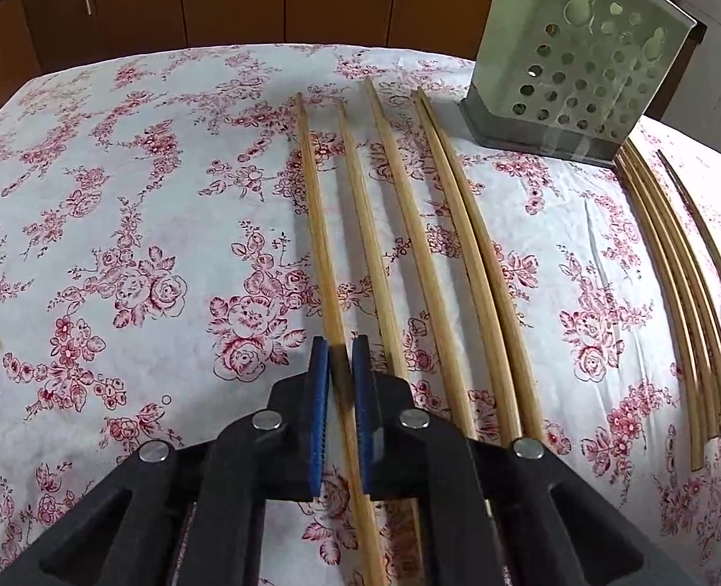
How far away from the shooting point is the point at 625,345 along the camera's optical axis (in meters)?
0.145

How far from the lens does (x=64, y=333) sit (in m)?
0.117

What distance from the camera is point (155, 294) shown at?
13.4cm

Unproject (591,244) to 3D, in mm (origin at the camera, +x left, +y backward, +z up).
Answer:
(-130, -176, 24)

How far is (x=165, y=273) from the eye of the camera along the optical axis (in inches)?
5.46

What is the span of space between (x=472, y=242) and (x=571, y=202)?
91mm

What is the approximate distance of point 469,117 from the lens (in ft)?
0.727

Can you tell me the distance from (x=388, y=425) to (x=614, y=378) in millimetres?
123

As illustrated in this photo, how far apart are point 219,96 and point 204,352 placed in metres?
0.178

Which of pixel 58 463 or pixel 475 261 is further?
pixel 475 261

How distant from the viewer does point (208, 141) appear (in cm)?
18.6

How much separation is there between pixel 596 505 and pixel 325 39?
4.608 ft

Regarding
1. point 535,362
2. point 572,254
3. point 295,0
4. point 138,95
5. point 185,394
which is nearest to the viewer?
point 185,394

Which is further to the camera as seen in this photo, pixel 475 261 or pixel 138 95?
pixel 138 95

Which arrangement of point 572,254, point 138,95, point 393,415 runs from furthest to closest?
point 138,95, point 572,254, point 393,415

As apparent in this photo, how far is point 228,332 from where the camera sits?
0.427 feet

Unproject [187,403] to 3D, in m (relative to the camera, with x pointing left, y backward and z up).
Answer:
(0.059, -0.114, -0.040)

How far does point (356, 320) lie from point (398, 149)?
0.111m

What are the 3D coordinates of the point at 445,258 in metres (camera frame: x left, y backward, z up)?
(-0.038, -0.160, 0.015)

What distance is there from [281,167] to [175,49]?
1.355 m

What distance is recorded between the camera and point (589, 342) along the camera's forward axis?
145mm

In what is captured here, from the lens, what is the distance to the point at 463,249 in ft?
0.531

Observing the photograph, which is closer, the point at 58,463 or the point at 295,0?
the point at 58,463
